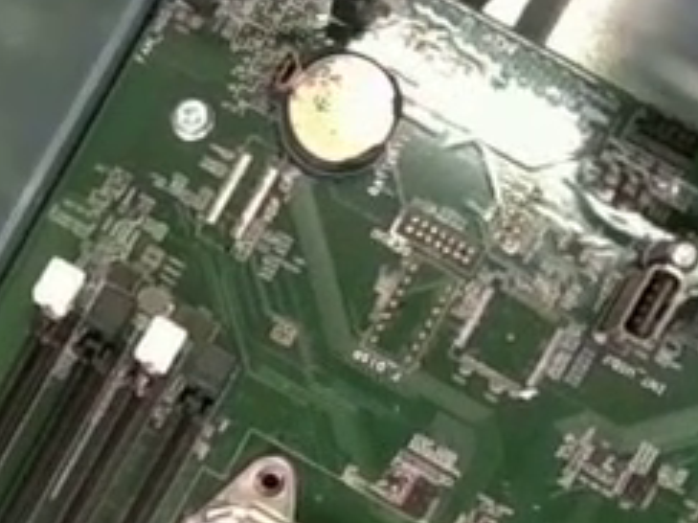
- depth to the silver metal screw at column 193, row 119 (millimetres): 214
